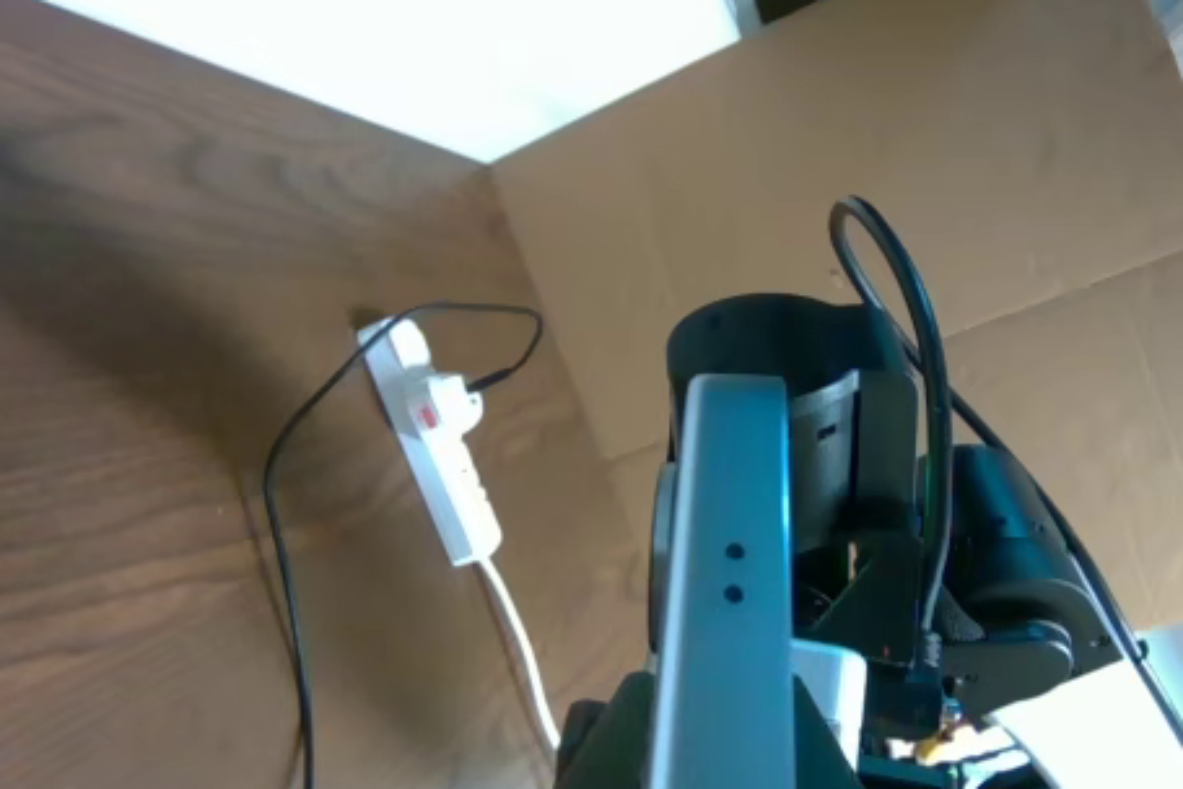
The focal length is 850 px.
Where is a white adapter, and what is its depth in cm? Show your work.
Position in the image: (431, 411)
Edge pixels: (397, 322), (495, 549)
Size in pixels = √((495 - 397)² + (549 - 322)²) = 247 px
True size ≈ 20.4 cm
Depth = focal length · true size / size in pixels = 850 · 20.4 / 247 = 70.2 cm
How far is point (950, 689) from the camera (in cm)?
25.8
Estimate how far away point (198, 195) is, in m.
0.552
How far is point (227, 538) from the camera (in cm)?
47.5
